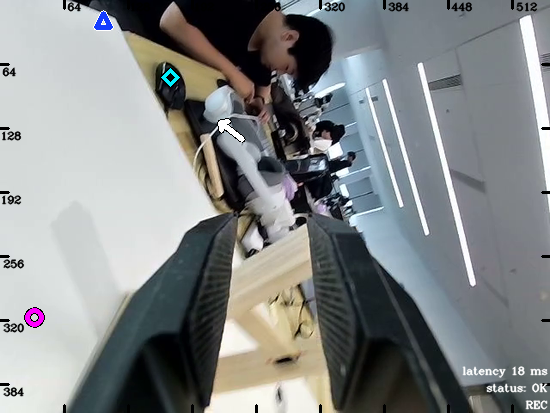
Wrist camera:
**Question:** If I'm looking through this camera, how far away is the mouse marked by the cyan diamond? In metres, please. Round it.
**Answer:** About 0.48 m.

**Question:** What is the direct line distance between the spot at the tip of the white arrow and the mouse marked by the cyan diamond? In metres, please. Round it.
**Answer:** About 0.12 m.

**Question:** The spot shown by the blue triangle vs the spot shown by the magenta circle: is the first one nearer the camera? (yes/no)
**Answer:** No.

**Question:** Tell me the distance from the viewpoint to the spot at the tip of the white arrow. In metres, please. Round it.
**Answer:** About 0.52 m.

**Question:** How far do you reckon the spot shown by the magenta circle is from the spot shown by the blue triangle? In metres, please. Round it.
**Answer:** About 0.41 m.

